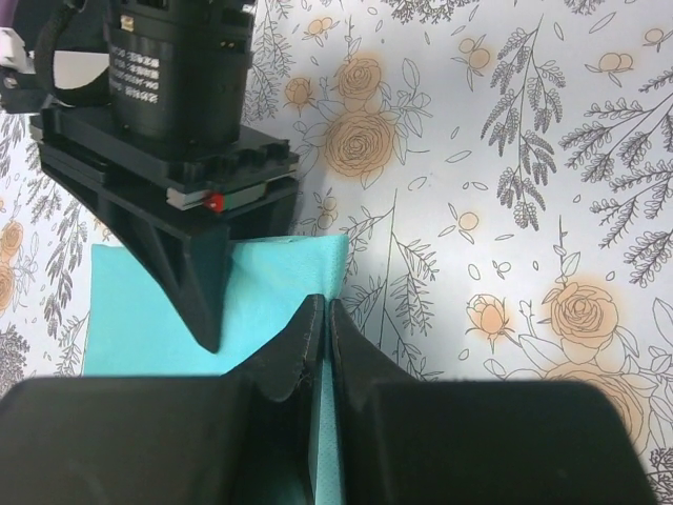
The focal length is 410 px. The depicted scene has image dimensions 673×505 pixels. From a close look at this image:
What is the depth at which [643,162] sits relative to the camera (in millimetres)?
181

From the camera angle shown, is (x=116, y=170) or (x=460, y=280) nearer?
(x=116, y=170)

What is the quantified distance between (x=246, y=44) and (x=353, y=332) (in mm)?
132

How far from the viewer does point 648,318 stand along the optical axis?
6.71 inches

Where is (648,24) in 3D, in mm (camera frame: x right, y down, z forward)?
(149, -108, 191)

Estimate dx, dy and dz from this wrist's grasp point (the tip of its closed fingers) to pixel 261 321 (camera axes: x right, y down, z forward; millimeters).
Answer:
(-30, 13, 44)

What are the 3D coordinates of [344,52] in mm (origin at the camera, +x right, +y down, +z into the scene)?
(10, -124, 249)

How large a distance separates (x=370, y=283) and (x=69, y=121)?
0.156m

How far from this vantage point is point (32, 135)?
182 mm

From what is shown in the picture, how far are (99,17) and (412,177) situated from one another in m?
0.175

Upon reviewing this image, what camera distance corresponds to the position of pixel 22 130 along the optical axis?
1.172 feet

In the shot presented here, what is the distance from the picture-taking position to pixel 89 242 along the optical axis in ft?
0.986

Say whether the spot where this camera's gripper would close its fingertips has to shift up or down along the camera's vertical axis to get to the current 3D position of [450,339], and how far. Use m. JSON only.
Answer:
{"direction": "down", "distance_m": 0.022}

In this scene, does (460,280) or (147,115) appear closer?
(147,115)

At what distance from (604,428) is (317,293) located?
13.5 centimetres

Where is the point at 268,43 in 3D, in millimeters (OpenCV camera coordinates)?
(-40, -141, 273)

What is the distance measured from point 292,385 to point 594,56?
8.62 inches

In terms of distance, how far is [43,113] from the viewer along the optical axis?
17.3 centimetres

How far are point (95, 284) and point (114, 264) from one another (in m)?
0.024

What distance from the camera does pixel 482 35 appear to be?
0.721 ft

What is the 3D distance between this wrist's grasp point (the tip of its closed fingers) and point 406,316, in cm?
7.2

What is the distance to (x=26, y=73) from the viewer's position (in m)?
0.206

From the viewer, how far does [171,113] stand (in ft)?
0.536

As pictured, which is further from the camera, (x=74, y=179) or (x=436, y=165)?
(x=436, y=165)

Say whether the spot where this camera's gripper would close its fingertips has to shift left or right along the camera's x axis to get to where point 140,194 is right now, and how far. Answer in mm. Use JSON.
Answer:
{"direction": "left", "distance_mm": 79}

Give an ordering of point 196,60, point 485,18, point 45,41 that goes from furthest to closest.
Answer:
point 485,18
point 45,41
point 196,60

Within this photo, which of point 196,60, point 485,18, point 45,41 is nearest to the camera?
point 196,60
